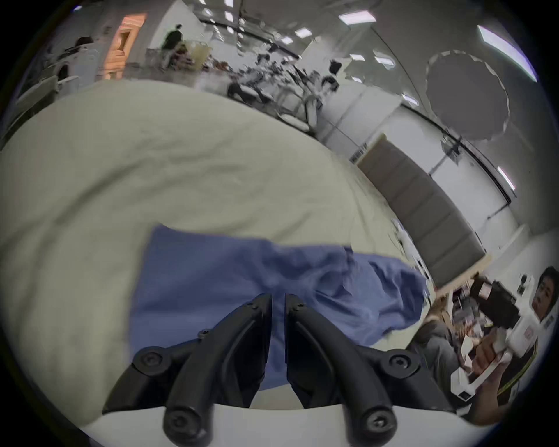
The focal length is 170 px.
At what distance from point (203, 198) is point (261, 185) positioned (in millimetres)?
107

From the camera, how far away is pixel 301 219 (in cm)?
26.3

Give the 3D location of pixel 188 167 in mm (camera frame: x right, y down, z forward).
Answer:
(-130, -81, 205)

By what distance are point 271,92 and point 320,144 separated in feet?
15.276

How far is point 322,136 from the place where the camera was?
3395 millimetres

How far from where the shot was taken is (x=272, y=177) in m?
0.305

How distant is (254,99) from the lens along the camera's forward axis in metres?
2.928

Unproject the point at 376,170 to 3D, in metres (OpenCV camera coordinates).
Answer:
(0.725, -0.402, 1.067)

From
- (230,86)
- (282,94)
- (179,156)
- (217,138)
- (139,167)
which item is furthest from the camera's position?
(282,94)

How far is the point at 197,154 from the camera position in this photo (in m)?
0.234

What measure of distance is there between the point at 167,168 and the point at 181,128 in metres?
0.155

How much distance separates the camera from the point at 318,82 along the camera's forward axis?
6.117 feet

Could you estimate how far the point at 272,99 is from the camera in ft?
12.809

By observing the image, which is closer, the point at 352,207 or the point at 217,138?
the point at 217,138

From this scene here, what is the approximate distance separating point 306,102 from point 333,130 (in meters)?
1.237

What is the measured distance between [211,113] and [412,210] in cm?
112.3

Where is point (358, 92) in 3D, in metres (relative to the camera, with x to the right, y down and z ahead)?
(1.679, -2.810, 2.502)

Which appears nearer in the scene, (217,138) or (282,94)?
(217,138)

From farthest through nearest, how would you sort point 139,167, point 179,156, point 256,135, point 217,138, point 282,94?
1. point 282,94
2. point 256,135
3. point 217,138
4. point 179,156
5. point 139,167

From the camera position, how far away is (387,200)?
96.1 centimetres

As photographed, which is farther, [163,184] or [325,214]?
[325,214]

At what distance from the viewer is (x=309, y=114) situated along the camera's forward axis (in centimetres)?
224.2

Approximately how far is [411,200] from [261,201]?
1027 millimetres
